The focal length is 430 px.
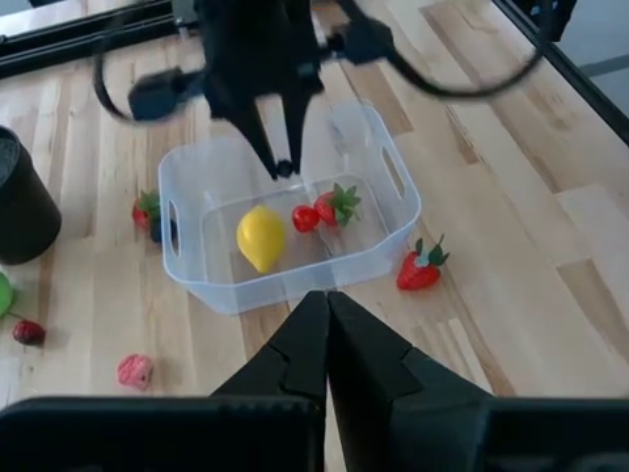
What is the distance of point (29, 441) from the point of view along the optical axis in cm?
3.4

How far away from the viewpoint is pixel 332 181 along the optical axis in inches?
16.91

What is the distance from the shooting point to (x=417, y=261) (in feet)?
1.172

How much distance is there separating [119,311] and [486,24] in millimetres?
543

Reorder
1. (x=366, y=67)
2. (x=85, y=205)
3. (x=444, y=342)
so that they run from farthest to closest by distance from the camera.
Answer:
(x=366, y=67) > (x=85, y=205) > (x=444, y=342)

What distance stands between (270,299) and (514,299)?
19.7cm

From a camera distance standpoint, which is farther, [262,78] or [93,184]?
[93,184]

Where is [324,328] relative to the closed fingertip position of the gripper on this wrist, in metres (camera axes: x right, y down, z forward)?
(-0.003, -0.002, -0.027)

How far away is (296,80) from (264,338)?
0.201m

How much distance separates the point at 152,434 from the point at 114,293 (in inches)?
15.31

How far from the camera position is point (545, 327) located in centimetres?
33.3

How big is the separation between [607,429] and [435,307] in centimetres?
32.3

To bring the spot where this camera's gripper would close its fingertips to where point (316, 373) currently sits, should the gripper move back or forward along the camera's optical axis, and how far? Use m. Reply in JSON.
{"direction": "back", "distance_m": 0.045}

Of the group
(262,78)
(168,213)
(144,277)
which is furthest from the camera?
(144,277)

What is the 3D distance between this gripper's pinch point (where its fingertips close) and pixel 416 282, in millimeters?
253

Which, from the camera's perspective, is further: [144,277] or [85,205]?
[85,205]

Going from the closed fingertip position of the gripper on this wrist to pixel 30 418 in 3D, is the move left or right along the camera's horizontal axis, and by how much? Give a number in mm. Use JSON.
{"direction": "left", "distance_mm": 28}

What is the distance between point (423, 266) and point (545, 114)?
0.236 m

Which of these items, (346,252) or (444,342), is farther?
(346,252)

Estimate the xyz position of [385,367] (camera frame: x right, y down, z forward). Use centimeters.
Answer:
(1.1, 2.1, 6.7)

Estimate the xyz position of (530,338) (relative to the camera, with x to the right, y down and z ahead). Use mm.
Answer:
(164, 79, 329)

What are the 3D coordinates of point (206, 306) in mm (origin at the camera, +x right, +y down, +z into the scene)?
(-95, 62, 369)

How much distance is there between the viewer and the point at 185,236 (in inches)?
15.19

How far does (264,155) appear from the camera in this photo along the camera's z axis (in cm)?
31.4

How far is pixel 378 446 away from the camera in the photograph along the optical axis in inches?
2.55

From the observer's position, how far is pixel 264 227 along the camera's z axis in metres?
0.357

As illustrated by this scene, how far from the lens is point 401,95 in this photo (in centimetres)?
48.8
